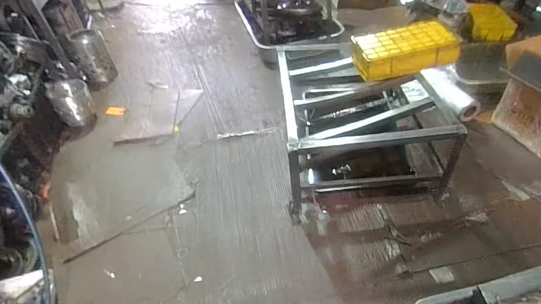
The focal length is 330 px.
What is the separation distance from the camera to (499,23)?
1.679 m

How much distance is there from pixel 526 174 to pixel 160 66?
1.798 meters

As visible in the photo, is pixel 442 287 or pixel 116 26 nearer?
pixel 442 287

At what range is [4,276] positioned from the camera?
1028 mm

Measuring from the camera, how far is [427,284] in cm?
89.8

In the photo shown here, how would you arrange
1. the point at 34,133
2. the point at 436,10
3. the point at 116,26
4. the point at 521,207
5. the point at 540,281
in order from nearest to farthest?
the point at 540,281 < the point at 521,207 < the point at 34,133 < the point at 436,10 < the point at 116,26

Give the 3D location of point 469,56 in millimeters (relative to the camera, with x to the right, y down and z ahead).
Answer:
(1068, -510, 1684)

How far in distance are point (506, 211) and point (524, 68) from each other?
0.540 m

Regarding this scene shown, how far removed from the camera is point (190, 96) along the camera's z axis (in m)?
1.671

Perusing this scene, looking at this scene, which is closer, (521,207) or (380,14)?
(521,207)

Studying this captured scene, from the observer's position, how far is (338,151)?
3.757 feet

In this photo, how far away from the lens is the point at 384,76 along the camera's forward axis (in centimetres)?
112.9

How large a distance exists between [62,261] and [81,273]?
0.080m

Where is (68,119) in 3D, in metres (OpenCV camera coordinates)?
(-0.867, -0.145, 1.509)

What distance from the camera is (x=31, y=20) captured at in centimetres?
147.0

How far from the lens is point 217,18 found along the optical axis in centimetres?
233.2

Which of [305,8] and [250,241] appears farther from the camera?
[305,8]

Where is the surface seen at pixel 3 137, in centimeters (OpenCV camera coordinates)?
(-80.2, -4.7, 107.2)

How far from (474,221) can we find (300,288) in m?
0.555

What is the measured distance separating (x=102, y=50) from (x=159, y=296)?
1.364 m

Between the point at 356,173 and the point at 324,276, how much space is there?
0.633 meters

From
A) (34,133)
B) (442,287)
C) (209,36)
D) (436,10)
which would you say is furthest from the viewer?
(209,36)

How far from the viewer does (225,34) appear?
7.006ft
